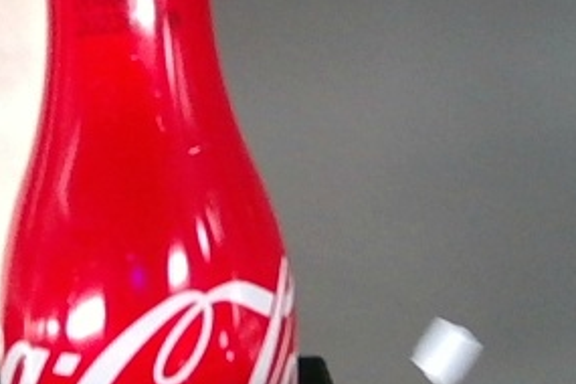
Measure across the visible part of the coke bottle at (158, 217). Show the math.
Physical size ~ 4.1 cm
Opposite edges: (15, 217), (275, 217)
Size in pixels = 275 - 15 = 260 px
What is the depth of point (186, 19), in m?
0.119
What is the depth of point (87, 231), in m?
0.113
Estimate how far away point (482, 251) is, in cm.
37.2
